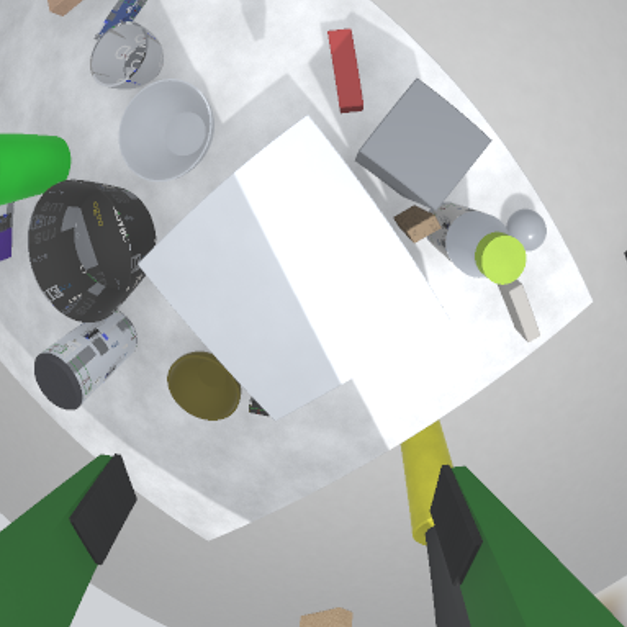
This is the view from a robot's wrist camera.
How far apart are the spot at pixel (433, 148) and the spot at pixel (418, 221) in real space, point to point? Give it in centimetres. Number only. 8
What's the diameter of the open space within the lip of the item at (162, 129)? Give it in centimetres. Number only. 9
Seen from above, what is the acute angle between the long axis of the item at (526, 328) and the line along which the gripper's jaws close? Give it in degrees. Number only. 56
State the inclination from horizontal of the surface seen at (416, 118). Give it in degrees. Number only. 0
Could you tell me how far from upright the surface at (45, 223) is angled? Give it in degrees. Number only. 10
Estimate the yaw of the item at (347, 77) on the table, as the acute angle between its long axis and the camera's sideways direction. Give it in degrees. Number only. 82
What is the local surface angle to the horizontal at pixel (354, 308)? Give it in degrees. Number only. 0
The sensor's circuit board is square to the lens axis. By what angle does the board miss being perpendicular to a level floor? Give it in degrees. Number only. 67
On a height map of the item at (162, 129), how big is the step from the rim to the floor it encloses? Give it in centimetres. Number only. 5
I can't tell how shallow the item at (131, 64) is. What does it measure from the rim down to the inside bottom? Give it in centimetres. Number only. 5
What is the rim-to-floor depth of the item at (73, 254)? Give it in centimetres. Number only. 7
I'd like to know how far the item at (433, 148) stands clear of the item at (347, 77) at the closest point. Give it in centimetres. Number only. 2
